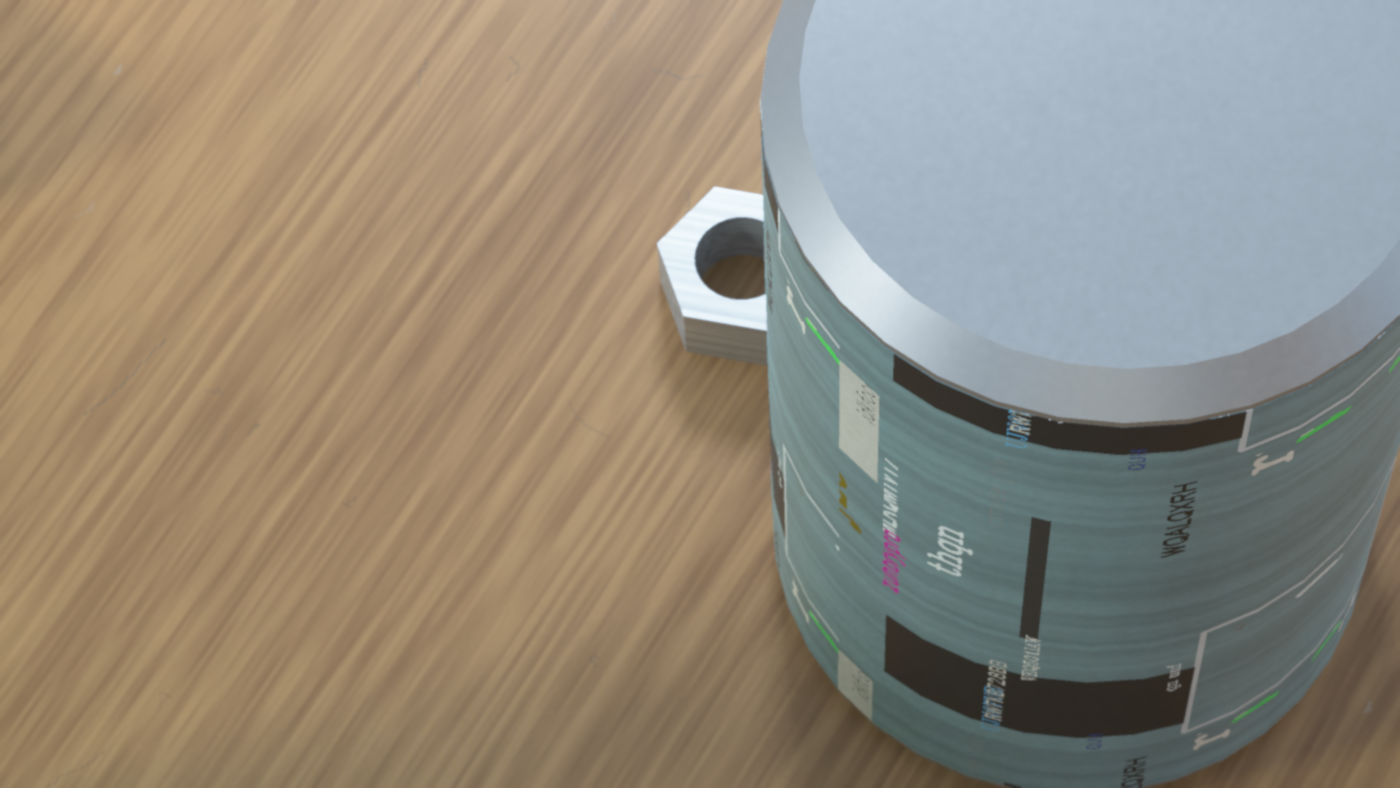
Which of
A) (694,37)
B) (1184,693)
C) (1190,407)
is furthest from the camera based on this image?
(694,37)

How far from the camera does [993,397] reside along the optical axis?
1.340 feet

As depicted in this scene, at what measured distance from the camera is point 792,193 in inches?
16.46

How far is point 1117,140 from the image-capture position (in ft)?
1.37

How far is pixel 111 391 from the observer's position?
0.53 meters

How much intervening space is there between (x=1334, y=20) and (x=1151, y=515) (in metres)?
0.06

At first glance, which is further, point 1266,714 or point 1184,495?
point 1266,714

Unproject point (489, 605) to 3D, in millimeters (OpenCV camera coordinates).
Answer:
(-27, 27, 516)

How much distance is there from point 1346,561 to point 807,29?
0.319 feet

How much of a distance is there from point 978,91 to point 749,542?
0.11m

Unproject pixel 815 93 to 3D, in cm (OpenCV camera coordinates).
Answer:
(1.2, -3.1, 42.0)

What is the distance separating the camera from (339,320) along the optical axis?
0.54m

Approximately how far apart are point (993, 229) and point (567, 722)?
0.12 metres

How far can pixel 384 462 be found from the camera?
0.53 meters

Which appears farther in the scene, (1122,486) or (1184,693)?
(1184,693)

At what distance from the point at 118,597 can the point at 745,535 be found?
80mm

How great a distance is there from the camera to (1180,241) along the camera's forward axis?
0.41m

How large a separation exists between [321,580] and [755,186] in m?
0.08

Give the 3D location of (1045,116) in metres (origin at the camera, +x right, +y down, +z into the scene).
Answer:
(0.035, -0.028, 0.418)

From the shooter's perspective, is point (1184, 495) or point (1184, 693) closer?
point (1184, 495)

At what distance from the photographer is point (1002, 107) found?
419 mm

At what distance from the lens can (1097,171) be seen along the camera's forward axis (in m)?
0.41

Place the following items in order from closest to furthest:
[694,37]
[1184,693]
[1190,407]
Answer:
[1190,407], [1184,693], [694,37]
